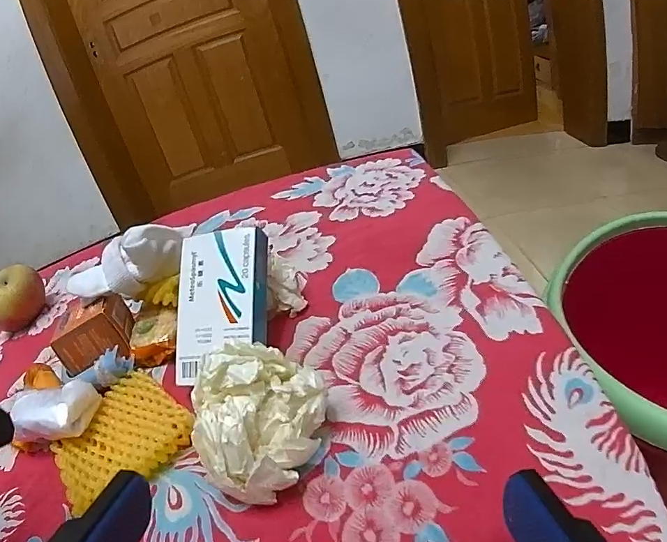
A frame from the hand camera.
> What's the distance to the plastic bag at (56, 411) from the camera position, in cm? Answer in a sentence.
The plastic bag at (56, 411) sits about 19.6 cm away.
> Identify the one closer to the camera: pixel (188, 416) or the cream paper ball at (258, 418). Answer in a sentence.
The cream paper ball at (258, 418) is nearer.
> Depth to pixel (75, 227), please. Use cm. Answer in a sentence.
I'd estimate 167.1 cm.
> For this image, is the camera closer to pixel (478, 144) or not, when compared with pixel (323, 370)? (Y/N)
N
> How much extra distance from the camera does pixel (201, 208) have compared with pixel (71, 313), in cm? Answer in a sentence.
Depth difference is 21.4 cm.
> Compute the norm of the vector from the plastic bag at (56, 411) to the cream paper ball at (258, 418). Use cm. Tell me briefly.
Estimated: 12.9 cm.
